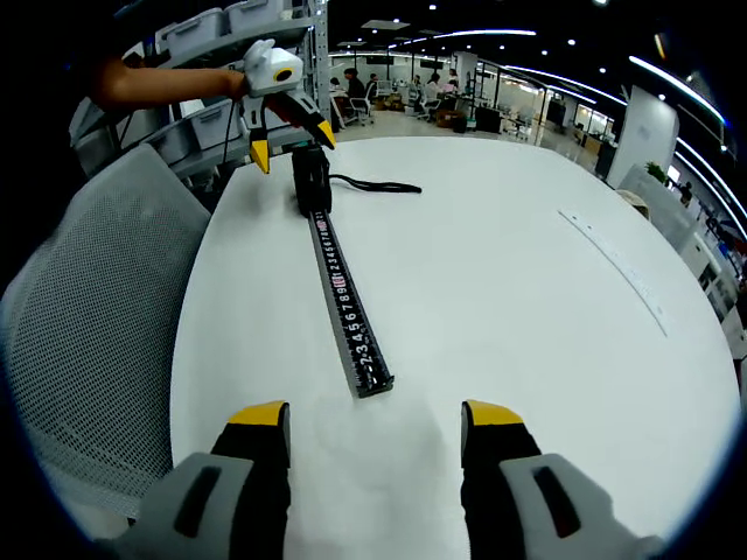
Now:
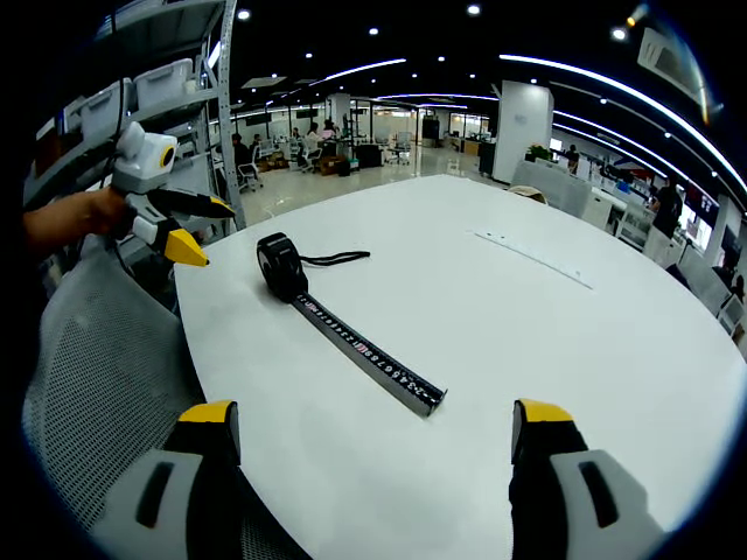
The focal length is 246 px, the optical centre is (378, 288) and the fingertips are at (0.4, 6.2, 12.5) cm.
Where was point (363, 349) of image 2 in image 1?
[340, 283]
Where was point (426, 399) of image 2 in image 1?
[366, 375]
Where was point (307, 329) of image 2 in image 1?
[306, 248]
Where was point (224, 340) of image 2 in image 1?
[229, 240]
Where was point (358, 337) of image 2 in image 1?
[344, 269]
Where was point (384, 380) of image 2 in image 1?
[337, 328]
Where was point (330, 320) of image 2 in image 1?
[330, 243]
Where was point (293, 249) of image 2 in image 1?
[323, 161]
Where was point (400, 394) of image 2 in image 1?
[343, 355]
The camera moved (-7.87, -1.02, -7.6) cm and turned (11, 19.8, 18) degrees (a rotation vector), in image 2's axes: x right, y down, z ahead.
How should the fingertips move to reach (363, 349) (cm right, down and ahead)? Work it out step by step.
Same point in image 1: (340, 283)
Lens distortion: small
With the camera's turn undone = (340, 283) rotated by (-11, -19.8, -18) degrees = (252, 361)
Parallax in x = 252 − 363 = -111 px
Pixels from centre = 252 − 378 = -126 px
Depth = (focal length × move right − pixels from centre × move ahead) ÷ parallax = (246 × (-7.87) − (-126) × (-7.6)) ÷ (-111) = (-1936.02 − 957.6) ÷ (-111) = -2893.62 ÷ (-111) = 26.1 cm
Right of the camera = (x − centre x) × depth ÷ focal length = (363 − 378) × 26.1 ÷ 246 = -1.6 cm
Down from the camera = (y − centre y) × depth ÷ focal length = (349 − 288) × 26.1 ÷ 246 = 6.5 cm
From the fingertips = (right, down, depth) − fingertips = (-1.6, 6.5, 26.1) − (0.4, 6.2, 12.5) = (-2.0, 0.3, 13.6) cm
Between the fingers? no
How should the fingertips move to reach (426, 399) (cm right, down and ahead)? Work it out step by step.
Same point in image 1: (366, 375)
Lens distortion: small
With the camera's turn undone = (366, 375) rotated by (-11, -19.8, -18) degrees = (313, 454)
Parallax in x = 313 − 426 = -113 px
Pixels from centre = 313 − 378 = -65 px
Depth = (focal length × move right − pixels from centre × move ahead) ÷ parallax = (246 × (-7.87) − (-65) × (-7.6)) ÷ (-113) = (-1936.02 − 494) ÷ (-113) = -2430.02 ÷ (-113) = 21.5 cm
Right of the camera ≈ 4.6 cm
Down from the camera ≈ 10.5 cm
From the fingertips = (right, down, depth) − fingertips = (4.6, 10.5, 21.5) − (0.4, 6.2, 12.5) = (4.2, 4.3, 9.0) cm
Between the fingers? no
